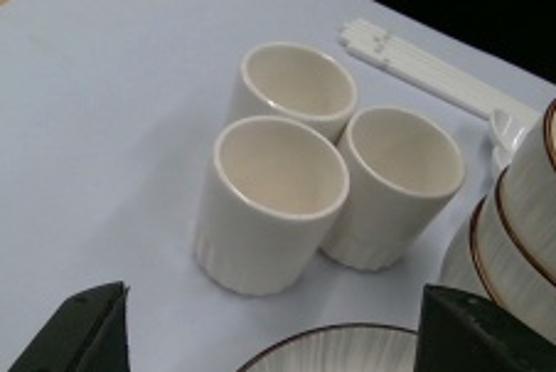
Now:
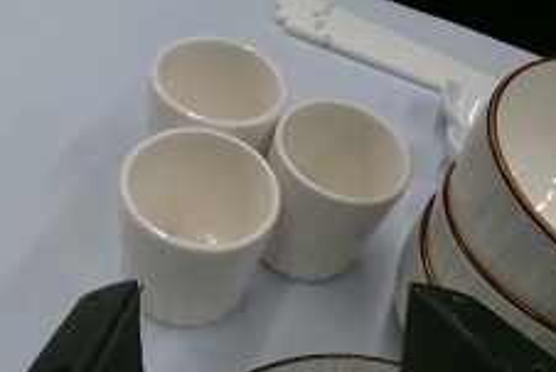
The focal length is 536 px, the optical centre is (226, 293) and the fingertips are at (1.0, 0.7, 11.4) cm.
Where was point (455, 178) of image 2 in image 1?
[507, 180]
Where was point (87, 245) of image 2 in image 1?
[162, 216]
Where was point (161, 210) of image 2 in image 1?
[245, 182]
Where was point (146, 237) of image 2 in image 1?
[230, 202]
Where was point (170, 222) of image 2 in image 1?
[253, 193]
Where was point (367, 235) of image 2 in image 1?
[415, 235]
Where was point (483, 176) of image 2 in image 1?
[535, 175]
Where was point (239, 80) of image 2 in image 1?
[316, 82]
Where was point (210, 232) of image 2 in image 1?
[285, 206]
